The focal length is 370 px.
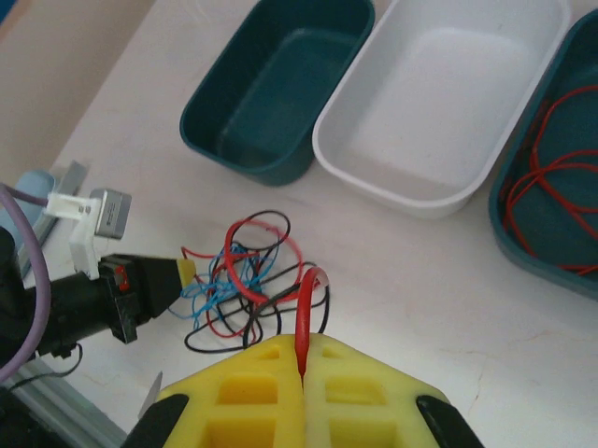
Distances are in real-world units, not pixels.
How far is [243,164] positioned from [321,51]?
17.9 centimetres

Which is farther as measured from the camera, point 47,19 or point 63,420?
point 47,19

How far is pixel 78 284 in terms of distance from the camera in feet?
0.987

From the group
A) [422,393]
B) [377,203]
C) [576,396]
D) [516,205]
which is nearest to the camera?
[422,393]

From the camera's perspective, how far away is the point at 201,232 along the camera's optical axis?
44.3cm

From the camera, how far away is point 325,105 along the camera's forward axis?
0.365 metres

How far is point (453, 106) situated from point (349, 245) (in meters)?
0.182

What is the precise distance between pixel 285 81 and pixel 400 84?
0.485 ft

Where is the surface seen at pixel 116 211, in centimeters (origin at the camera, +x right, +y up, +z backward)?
(-15.8, 1.1, -31.9)

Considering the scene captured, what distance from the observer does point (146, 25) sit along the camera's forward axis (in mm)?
631

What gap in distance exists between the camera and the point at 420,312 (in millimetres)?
331

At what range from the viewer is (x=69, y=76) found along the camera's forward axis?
630 millimetres

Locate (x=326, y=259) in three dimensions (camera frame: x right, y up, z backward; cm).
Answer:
(3.0, -3.7, -37.7)

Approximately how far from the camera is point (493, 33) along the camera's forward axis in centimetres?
38.6

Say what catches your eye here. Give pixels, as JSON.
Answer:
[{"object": "loose red cable", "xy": [542, 179]}]

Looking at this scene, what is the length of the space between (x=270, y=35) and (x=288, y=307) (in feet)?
1.148

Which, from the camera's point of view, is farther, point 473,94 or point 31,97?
point 31,97

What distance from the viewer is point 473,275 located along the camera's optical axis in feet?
1.068
